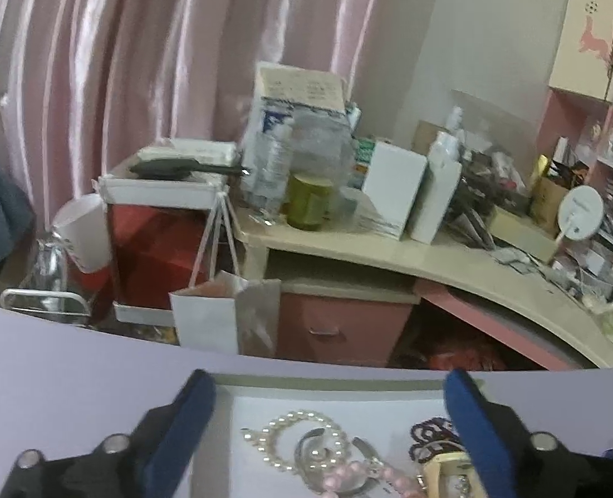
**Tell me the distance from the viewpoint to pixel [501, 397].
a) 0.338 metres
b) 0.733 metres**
a

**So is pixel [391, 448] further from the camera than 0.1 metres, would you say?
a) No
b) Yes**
b

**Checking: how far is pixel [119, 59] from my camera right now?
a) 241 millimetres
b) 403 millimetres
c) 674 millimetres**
c

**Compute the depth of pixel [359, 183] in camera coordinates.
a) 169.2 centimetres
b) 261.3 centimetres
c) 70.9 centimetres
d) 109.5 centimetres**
c

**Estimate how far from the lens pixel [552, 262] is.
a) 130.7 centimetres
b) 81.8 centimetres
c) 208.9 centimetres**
b

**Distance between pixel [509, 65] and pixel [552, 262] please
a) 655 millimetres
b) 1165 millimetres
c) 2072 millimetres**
a

